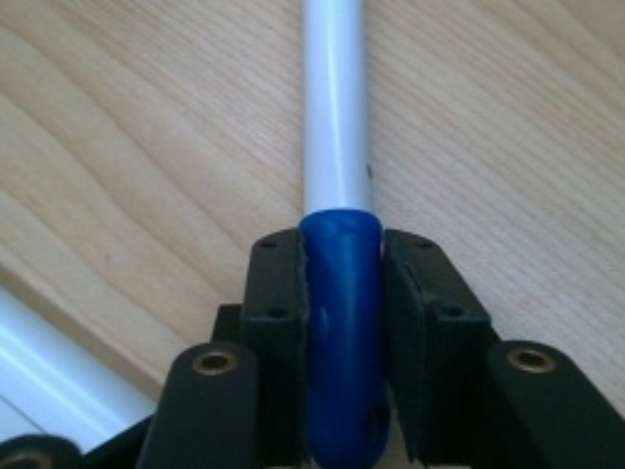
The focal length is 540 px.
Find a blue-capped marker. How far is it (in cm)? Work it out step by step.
Pixel: (337, 127)
Endpoints: (304, 209), (368, 207)
Size in pixels = √((368 − 304)² + (209 − 207)²) = 64 px
Physical size ≈ 1.1 cm
Depth = focal length × physical size ÷ size in pixels = 540 × 1.1 ÷ 64 = 9.3 cm
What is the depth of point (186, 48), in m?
0.135
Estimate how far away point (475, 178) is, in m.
0.124
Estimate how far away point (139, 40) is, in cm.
13.6
